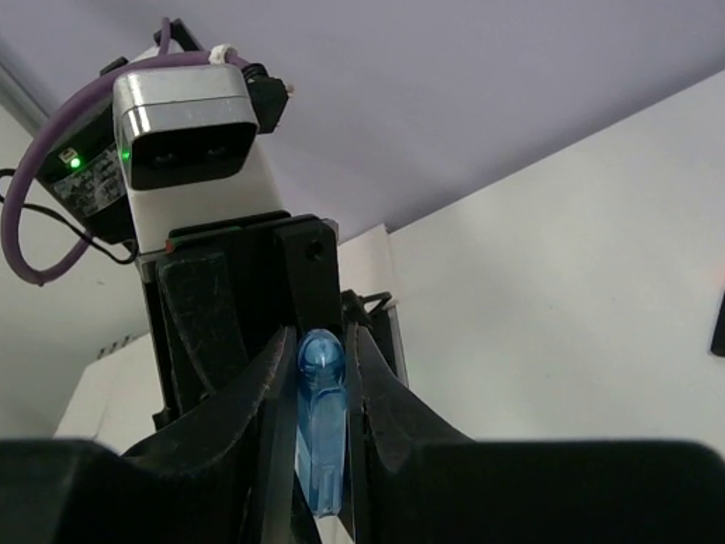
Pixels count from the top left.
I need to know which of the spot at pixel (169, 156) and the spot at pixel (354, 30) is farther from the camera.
spot at pixel (354, 30)
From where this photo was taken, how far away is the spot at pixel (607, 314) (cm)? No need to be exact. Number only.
52
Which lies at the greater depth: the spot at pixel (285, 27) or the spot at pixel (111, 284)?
spot at pixel (111, 284)
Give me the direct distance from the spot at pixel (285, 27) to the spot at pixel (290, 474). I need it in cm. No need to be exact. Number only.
65
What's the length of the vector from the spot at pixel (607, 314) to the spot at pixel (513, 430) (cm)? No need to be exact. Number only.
14
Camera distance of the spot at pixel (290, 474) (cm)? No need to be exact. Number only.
11
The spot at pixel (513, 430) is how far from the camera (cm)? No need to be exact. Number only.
48
